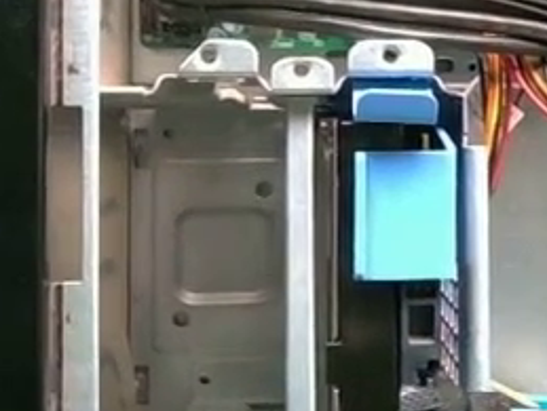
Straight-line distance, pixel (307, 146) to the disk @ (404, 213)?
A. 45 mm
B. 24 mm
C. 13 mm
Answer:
B
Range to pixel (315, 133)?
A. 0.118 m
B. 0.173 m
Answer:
B
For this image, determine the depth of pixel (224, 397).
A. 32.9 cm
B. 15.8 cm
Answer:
A
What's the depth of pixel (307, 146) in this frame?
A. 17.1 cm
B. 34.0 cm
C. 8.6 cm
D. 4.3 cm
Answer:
A
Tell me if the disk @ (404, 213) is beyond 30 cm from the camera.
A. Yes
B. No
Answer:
B
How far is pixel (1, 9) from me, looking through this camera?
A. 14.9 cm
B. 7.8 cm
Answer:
A
